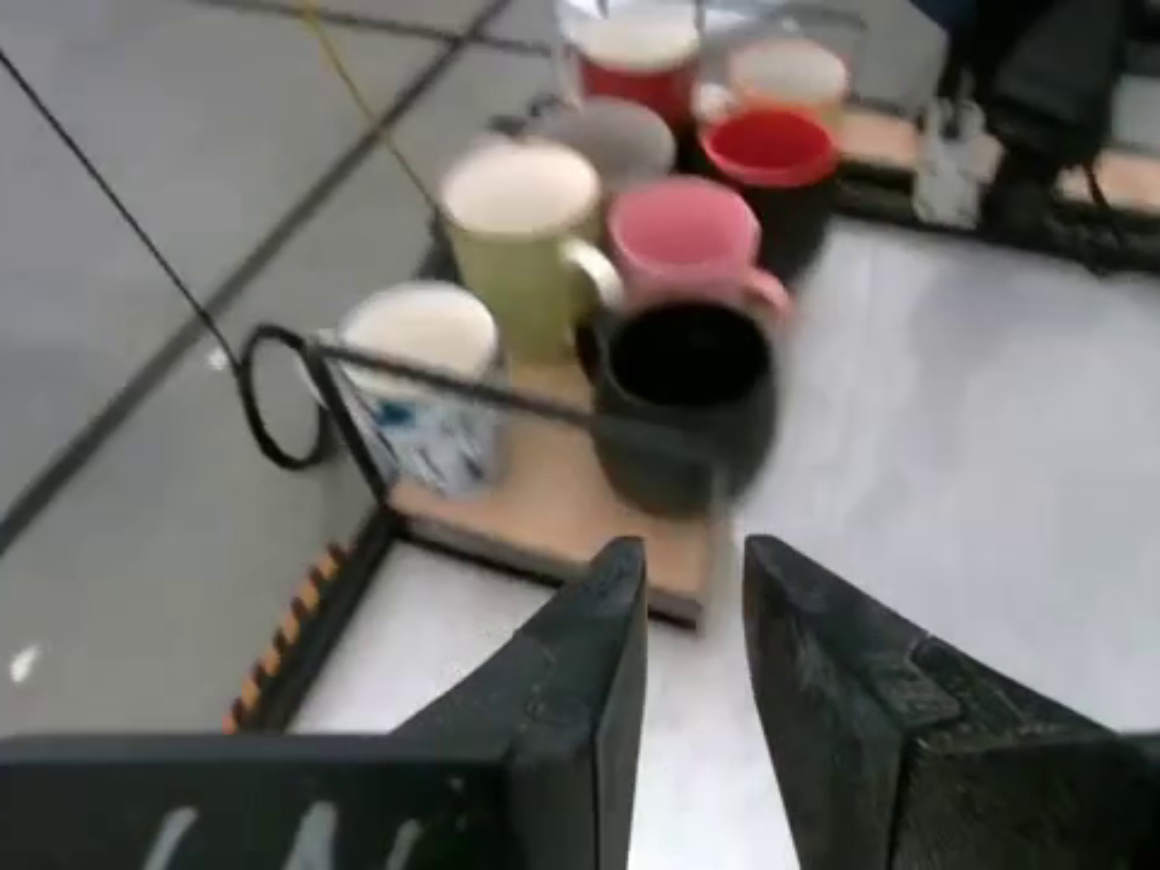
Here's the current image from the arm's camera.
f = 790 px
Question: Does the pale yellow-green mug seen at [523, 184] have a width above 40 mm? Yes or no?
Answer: Yes

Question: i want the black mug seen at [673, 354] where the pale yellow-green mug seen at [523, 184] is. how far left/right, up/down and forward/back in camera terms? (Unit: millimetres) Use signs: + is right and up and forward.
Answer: [-88, +106, +39]

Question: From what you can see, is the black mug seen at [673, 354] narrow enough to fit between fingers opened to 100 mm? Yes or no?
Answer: Yes

